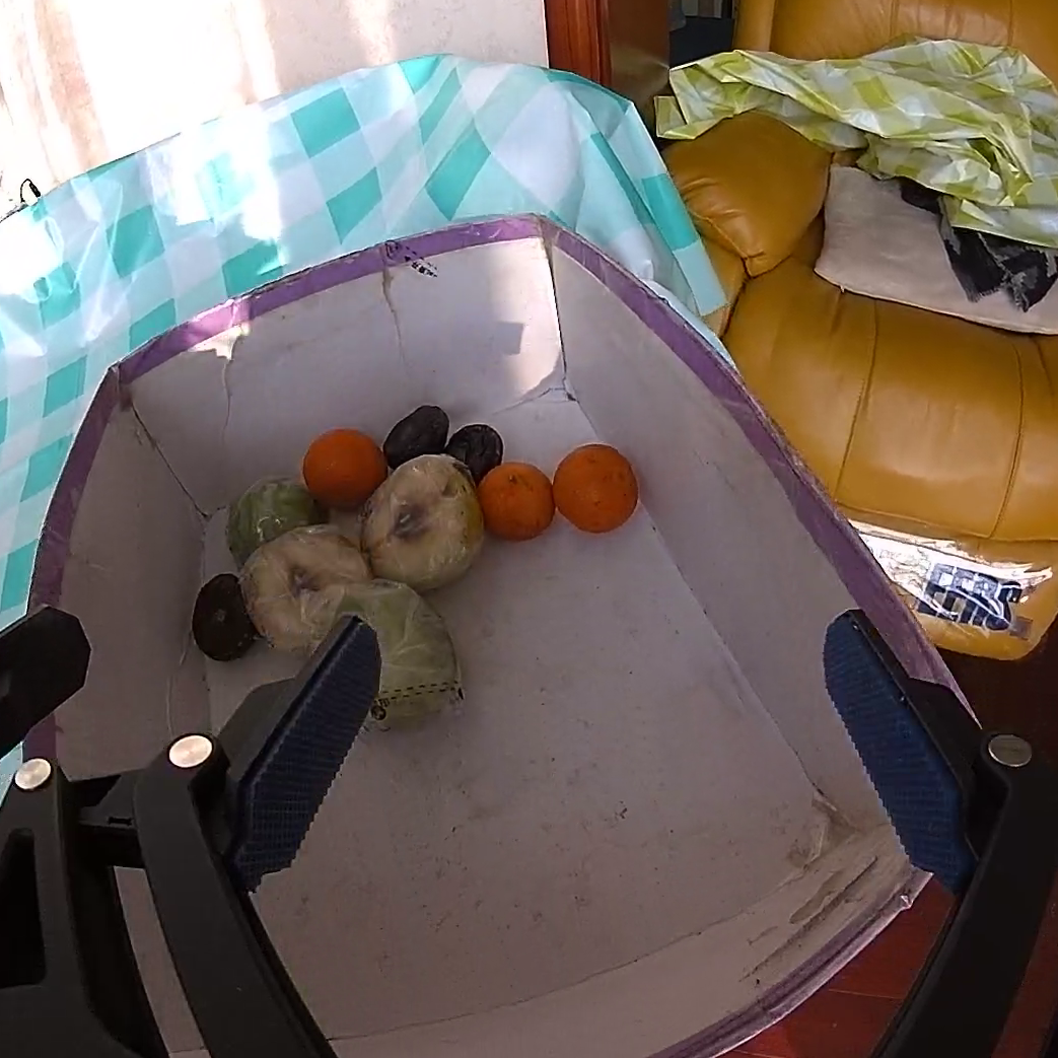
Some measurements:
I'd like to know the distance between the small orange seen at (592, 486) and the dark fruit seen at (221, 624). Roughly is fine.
approximately 19 cm

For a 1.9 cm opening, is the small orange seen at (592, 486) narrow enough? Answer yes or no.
no

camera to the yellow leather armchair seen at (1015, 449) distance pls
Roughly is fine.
approximately 68 cm

